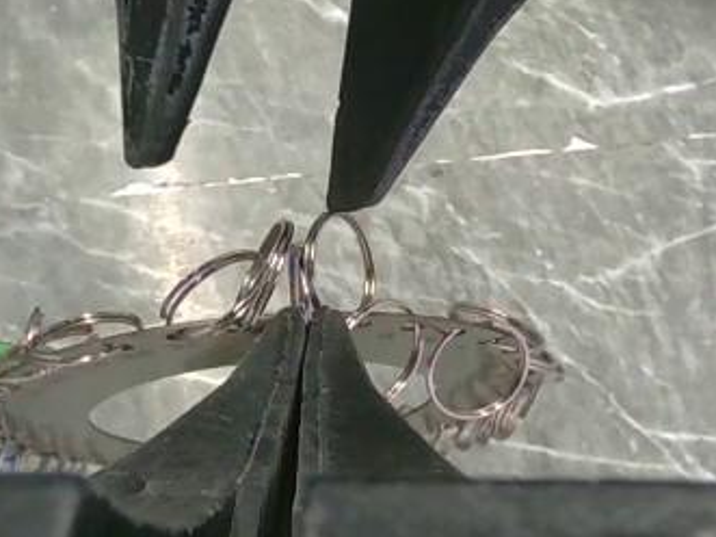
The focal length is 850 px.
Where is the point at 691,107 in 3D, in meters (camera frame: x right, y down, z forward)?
(0.248, -0.121, 0.633)

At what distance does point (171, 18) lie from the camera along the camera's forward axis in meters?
0.123

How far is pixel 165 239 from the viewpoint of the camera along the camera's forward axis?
0.480 meters

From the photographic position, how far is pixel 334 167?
16.6cm

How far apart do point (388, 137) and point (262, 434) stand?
76 millimetres

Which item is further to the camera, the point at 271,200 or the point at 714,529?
the point at 271,200

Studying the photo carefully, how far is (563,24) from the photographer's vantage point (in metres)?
0.620

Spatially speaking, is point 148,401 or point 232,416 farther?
point 148,401

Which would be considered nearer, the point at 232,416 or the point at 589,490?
the point at 589,490

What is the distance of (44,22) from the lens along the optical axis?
19.57 inches

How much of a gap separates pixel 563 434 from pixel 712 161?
0.807 feet

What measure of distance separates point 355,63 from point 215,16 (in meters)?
0.046

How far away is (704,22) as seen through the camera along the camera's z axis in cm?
66.4

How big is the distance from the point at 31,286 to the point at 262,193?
0.141 metres

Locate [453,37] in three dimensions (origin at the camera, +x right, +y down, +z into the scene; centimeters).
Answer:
(1.6, -3.9, 14.2)

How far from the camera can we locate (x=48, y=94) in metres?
0.485

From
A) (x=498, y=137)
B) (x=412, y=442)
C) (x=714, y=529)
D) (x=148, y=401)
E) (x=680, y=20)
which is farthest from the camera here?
(x=680, y=20)

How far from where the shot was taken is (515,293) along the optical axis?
0.540 metres

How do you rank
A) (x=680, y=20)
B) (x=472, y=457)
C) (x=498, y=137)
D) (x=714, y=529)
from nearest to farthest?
(x=714, y=529) → (x=472, y=457) → (x=498, y=137) → (x=680, y=20)

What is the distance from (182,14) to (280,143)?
401 mm

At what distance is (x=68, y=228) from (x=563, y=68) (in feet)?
1.182

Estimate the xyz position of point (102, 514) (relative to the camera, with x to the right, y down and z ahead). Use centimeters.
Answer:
(-1.2, 1.1, 3.9)

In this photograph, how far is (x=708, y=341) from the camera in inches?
22.57
